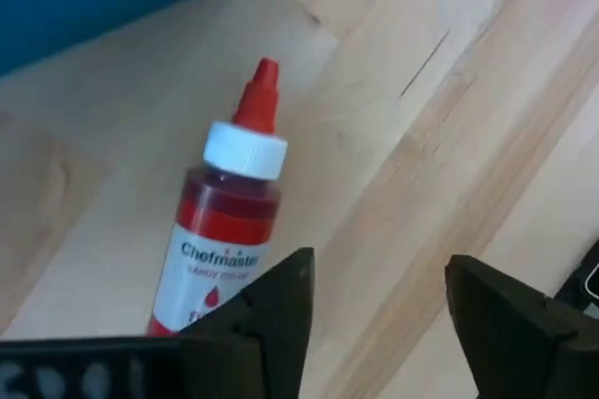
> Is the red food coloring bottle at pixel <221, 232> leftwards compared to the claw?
Yes.
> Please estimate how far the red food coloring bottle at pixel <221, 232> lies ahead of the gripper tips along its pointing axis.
Close to 1.4 centimeters.
